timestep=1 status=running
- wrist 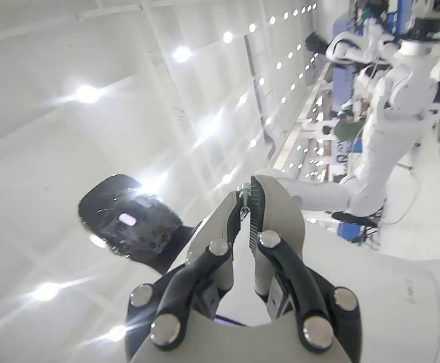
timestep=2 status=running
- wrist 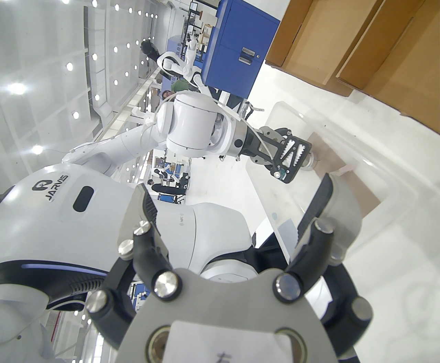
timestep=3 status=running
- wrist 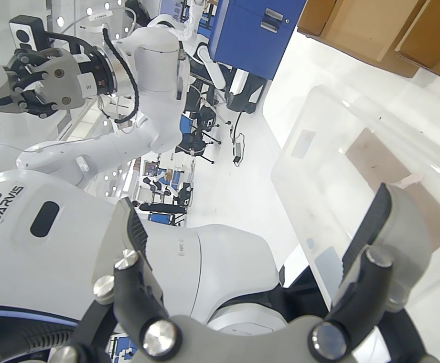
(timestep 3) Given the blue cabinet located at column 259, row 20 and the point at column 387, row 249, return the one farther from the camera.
Probably the blue cabinet located at column 259, row 20.
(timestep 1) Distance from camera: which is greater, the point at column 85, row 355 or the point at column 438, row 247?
Probably the point at column 85, row 355.
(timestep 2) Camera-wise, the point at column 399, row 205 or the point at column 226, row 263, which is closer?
The point at column 399, row 205.
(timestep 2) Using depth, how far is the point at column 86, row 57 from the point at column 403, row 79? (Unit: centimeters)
The distance is about 561 centimetres.
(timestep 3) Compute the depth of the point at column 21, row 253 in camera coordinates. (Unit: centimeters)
32 centimetres.
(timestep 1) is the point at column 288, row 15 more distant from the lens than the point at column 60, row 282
yep
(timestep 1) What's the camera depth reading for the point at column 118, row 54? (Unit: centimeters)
The depth is 297 centimetres.
